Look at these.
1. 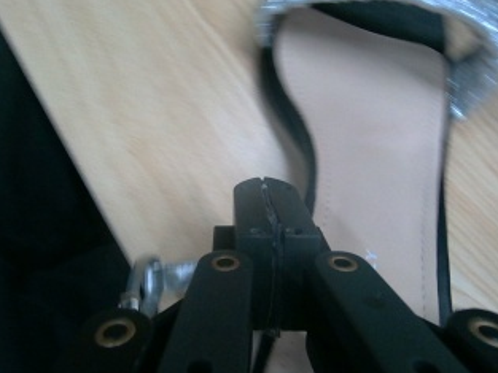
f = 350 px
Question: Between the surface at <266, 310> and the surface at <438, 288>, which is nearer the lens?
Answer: The surface at <266, 310>

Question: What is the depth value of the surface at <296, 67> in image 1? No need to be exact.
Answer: Approx. 171 millimeters

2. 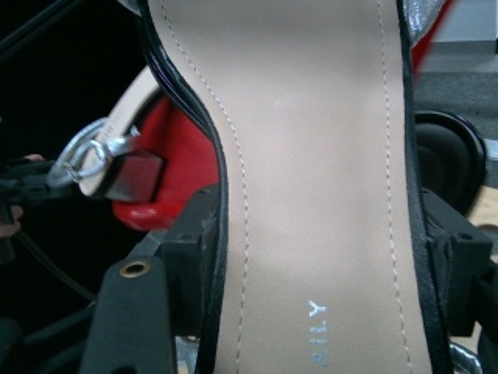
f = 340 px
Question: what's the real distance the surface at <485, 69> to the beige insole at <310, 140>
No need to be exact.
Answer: Approx. 1788 millimeters

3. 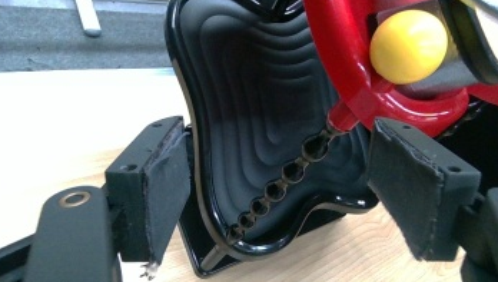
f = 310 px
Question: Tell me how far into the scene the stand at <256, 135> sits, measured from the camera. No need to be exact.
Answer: Approx. 356 millimeters

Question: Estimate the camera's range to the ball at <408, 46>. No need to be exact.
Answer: Approx. 128 millimeters

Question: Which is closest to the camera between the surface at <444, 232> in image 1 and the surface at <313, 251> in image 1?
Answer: The surface at <313, 251> in image 1

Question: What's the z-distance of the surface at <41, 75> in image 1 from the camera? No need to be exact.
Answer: Approx. 164 millimeters

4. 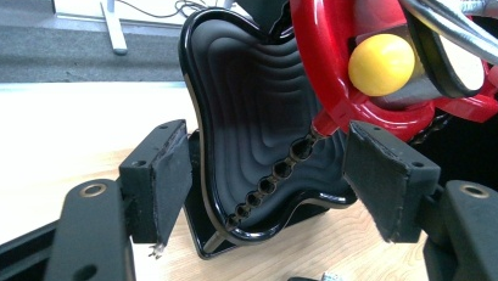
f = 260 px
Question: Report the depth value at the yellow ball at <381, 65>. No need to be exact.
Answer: Approx. 130 millimeters

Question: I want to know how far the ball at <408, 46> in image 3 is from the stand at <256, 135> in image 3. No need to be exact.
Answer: Approx. 237 millimeters

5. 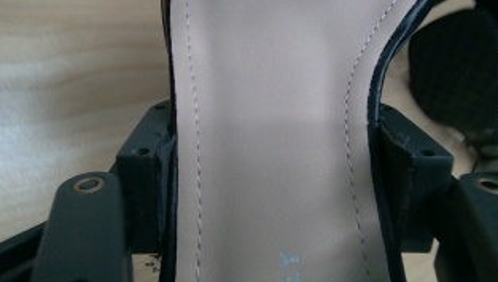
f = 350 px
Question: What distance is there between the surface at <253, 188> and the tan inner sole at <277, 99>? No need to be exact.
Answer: Approx. 23 millimeters

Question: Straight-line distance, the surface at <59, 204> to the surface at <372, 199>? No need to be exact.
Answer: Approx. 68 millimeters

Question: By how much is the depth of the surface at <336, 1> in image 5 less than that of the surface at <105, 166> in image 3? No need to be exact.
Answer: 311 millimeters

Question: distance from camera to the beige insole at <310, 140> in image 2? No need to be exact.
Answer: Approx. 85 millimeters

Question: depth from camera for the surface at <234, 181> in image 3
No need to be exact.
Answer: Approx. 331 millimeters

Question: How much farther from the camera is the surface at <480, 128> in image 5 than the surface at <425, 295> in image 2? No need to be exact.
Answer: 282 millimeters

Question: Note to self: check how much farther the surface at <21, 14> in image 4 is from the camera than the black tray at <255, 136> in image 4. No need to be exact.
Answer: Approx. 951 millimeters

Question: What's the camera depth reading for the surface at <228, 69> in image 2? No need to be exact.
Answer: Approx. 88 millimeters

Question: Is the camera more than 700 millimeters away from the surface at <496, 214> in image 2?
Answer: No

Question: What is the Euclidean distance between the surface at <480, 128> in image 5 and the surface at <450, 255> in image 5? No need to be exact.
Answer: Approx. 343 millimeters

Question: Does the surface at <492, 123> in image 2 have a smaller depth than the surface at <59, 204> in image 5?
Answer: No

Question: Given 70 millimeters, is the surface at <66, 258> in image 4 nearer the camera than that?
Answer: Yes

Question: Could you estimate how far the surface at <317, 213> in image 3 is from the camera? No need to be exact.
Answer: Approx. 482 millimeters

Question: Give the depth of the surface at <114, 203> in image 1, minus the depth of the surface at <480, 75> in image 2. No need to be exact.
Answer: -1275 millimeters

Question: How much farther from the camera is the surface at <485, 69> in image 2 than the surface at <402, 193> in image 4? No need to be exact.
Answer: 1358 millimeters

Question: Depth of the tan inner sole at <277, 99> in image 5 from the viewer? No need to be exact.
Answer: Approx. 88 millimeters

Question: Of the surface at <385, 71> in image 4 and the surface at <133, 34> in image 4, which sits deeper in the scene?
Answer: The surface at <133, 34> in image 4

